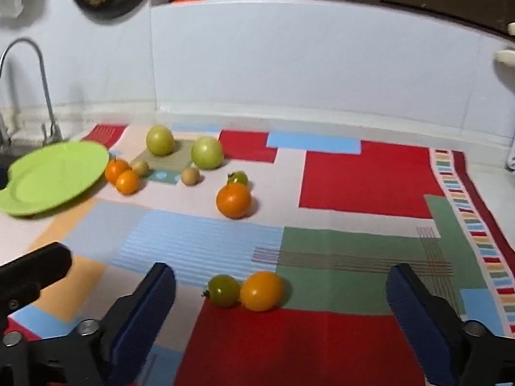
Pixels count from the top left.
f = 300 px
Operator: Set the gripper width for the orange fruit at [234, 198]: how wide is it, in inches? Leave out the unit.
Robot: 1.6
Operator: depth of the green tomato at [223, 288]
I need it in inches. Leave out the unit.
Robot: 9.1
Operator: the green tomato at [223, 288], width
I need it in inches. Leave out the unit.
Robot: 1.1
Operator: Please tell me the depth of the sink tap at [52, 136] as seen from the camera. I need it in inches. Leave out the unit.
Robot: 19.1
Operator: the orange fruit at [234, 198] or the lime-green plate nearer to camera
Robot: orange fruit
